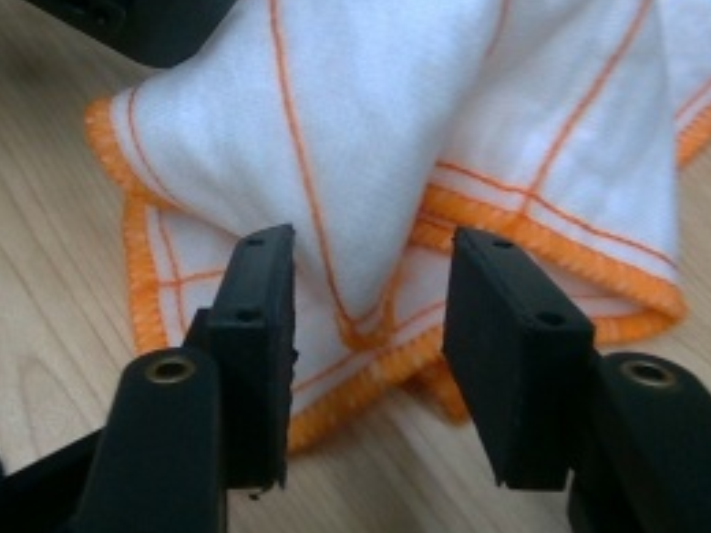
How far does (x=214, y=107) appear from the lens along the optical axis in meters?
0.109

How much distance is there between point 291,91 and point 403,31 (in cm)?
2.2

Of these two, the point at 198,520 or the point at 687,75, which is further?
the point at 687,75

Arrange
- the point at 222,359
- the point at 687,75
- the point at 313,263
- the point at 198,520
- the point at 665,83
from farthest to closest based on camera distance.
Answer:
the point at 687,75 > the point at 665,83 > the point at 313,263 > the point at 222,359 > the point at 198,520

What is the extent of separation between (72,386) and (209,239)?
0.045 meters

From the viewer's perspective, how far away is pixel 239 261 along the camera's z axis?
0.279ft

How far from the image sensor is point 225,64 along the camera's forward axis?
11.0cm

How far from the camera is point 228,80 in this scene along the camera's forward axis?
109 millimetres

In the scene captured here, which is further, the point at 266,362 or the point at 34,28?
the point at 34,28

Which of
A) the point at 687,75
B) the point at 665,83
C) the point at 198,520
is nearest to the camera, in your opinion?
the point at 198,520

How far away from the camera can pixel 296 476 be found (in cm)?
12.2

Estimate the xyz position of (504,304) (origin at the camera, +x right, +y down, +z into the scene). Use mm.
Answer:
(19, 5, 79)

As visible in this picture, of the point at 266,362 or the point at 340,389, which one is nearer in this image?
the point at 266,362

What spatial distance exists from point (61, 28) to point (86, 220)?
0.078m

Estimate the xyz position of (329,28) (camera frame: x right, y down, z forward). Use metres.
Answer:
(-0.005, -0.042, 0.104)

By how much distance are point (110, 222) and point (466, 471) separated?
0.341 ft

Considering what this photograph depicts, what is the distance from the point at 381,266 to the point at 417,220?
1.11 inches

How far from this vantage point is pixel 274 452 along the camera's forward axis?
76 mm

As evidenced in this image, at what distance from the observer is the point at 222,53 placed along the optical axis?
0.366ft

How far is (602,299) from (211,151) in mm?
93

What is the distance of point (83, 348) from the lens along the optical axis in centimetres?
13.1

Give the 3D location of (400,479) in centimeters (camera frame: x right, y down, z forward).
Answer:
(0.9, 4.4, 12.4)

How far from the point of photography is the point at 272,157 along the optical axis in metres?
0.105
